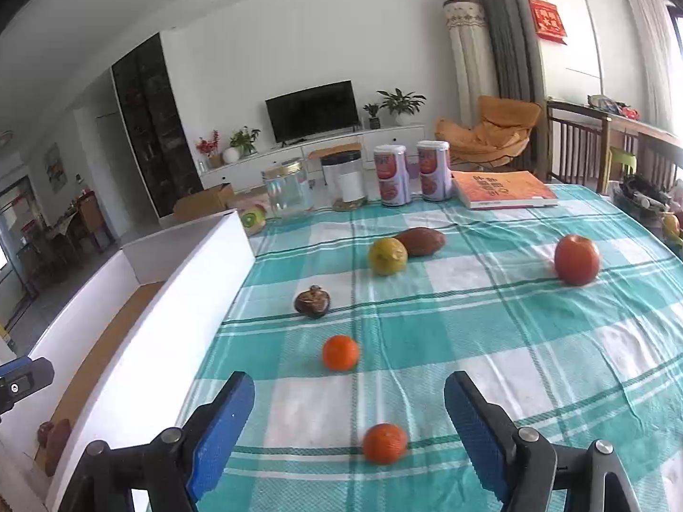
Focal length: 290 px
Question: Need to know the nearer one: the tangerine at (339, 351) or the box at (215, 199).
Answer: tangerine

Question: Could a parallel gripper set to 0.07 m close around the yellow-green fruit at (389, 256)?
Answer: Yes.

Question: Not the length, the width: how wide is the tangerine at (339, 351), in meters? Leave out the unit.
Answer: 0.035

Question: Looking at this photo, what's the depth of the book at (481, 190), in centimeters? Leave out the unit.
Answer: 50.4

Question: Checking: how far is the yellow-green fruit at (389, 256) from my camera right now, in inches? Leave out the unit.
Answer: 14.1

